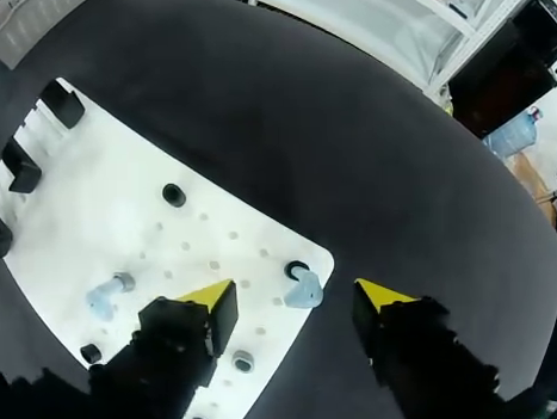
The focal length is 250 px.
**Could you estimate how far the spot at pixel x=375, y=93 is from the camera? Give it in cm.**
Around 18.8 cm

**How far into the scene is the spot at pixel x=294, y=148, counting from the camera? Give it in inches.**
Around 6.5 in

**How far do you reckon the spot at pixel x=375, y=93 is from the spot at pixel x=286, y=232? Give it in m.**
Around 0.141 m

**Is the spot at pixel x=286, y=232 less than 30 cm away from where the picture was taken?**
Yep

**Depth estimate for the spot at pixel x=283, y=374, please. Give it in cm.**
Around 13.1 cm

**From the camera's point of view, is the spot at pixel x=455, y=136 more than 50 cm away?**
Nope

